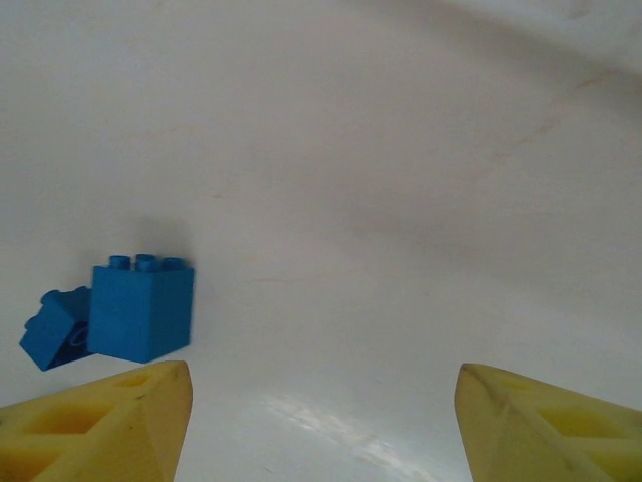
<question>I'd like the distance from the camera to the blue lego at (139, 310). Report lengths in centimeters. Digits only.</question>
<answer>16.5</answer>
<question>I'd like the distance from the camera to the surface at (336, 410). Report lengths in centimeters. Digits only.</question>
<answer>17.4</answer>
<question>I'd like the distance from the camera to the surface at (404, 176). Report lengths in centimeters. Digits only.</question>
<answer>16.6</answer>
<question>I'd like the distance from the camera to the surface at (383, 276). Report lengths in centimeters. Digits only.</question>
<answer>16.8</answer>
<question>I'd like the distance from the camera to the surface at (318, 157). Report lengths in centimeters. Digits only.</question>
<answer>17.6</answer>
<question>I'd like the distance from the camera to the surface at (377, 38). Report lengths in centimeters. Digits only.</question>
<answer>16.9</answer>
